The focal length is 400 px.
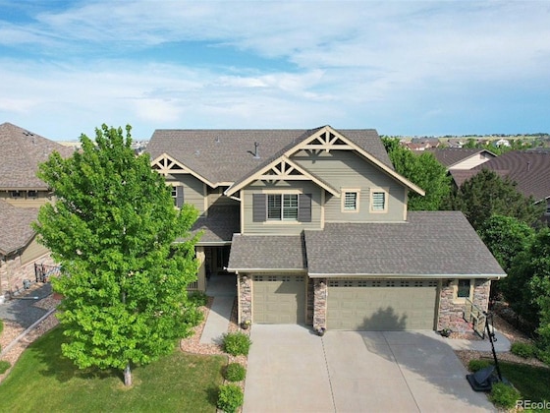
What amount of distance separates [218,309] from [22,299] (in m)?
9.78

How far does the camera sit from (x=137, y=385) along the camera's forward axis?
12577mm

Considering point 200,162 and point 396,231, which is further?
point 200,162

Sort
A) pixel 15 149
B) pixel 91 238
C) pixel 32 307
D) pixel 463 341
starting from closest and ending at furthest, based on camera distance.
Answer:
pixel 91 238, pixel 463 341, pixel 32 307, pixel 15 149

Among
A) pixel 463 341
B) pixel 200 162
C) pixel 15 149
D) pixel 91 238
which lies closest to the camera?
pixel 91 238

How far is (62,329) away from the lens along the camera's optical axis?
632 inches

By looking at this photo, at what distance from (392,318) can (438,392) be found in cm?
390

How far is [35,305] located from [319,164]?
14804 mm

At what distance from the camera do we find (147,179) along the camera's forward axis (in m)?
11.7

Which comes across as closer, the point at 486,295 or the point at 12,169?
the point at 486,295

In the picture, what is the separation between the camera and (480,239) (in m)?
17.9

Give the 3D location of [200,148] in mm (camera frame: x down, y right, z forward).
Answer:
(-3524, -4553, 24598)

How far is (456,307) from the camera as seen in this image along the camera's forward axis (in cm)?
1601

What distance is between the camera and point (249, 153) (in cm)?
2459

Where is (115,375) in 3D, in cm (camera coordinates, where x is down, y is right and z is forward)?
(552, -523, 1308)

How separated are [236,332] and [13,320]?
9826 mm

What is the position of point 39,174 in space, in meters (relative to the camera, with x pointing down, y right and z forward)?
(-0.89, -6.53, 11.03)

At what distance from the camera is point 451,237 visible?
1750cm

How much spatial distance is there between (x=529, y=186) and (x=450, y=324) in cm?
3209

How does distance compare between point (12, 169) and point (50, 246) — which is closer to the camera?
point (50, 246)

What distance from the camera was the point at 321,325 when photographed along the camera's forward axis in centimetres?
1594

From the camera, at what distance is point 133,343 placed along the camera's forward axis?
1101cm

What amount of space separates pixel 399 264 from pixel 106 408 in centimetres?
1118
